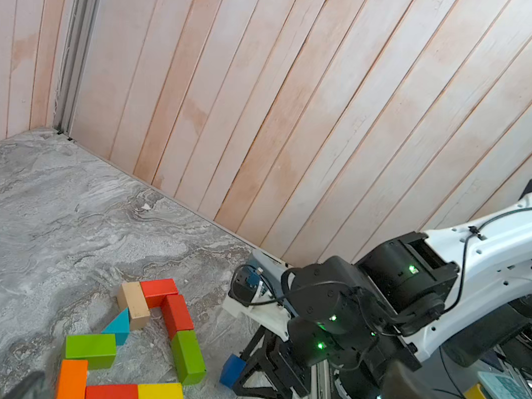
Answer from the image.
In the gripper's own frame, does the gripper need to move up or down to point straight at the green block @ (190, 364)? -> down
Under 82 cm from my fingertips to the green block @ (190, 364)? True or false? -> true
